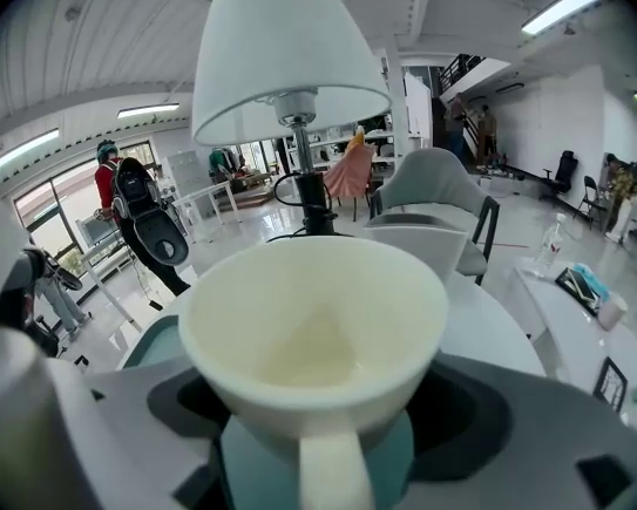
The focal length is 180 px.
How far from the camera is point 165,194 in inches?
116.49

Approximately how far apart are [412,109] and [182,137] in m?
6.076

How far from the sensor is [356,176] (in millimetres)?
1858

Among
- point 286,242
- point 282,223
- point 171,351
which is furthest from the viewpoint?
point 282,223

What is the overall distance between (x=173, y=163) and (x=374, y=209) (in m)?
4.658

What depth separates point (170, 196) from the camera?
3043mm

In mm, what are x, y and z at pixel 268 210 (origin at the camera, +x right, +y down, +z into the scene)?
(-971, -868, 3309)

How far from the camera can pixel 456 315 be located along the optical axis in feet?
0.466

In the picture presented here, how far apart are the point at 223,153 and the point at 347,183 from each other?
14.298ft

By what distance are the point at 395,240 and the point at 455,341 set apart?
10.4 cm

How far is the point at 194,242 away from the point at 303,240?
11.046 ft

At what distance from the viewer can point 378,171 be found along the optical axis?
3.029 meters

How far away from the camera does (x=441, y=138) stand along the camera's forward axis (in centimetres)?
334.9

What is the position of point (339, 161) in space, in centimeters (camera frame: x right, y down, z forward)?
(22.7, -101.0, 178.3)

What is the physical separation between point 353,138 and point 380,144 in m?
1.344

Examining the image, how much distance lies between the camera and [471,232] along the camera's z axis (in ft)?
5.278

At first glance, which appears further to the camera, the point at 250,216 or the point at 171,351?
the point at 250,216

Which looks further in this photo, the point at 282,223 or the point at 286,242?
the point at 282,223

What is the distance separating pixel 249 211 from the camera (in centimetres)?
351.0

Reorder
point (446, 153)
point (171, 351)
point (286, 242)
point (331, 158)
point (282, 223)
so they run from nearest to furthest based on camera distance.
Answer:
1. point (286, 242)
2. point (171, 351)
3. point (446, 153)
4. point (282, 223)
5. point (331, 158)

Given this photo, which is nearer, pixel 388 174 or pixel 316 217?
pixel 316 217

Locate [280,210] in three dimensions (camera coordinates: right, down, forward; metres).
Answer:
(-0.676, -0.811, 3.126)

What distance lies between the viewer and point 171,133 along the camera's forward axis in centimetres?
304.5
